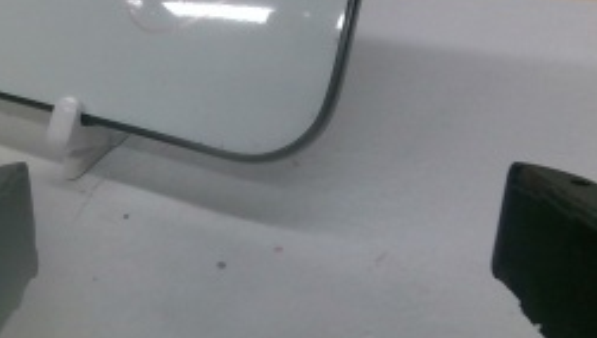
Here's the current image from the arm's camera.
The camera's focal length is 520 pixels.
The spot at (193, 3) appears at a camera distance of 196 millimeters.
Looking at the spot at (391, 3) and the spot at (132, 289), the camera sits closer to the spot at (132, 289).
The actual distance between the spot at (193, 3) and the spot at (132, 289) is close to 110 millimeters.
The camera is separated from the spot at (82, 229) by 193 millimeters.
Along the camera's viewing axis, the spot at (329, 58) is 185 millimeters out.
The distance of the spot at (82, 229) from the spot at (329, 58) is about 114 millimeters.
